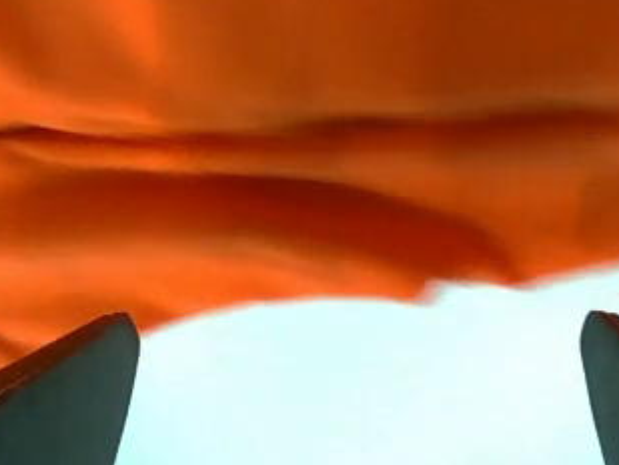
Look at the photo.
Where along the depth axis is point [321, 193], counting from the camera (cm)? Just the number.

15.6

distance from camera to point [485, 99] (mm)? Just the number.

126

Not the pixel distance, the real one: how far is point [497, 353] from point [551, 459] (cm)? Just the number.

5.7

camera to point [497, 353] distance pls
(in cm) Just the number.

20.2

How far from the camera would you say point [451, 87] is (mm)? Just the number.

124

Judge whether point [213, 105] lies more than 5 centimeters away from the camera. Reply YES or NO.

YES

